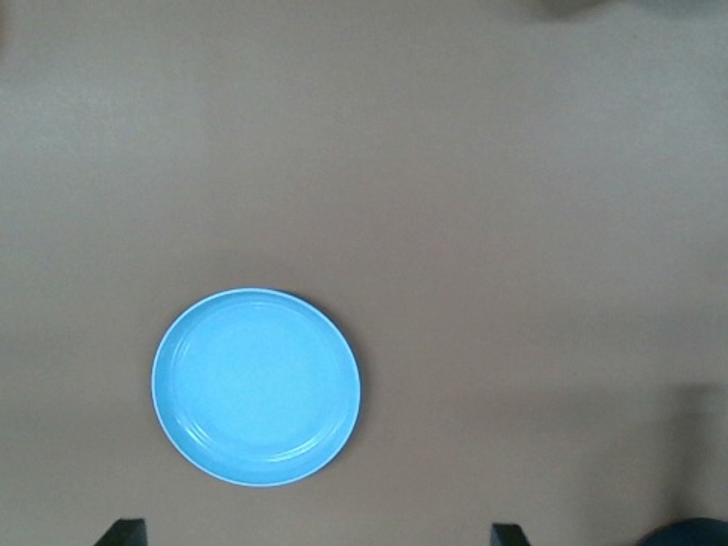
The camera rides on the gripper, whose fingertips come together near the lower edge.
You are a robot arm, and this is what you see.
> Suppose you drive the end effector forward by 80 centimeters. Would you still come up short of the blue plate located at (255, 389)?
nope
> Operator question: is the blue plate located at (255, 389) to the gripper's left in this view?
yep
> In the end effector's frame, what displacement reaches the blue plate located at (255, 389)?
9.0 centimeters to the left, 5.1 centimeters down, 40.7 centimeters forward
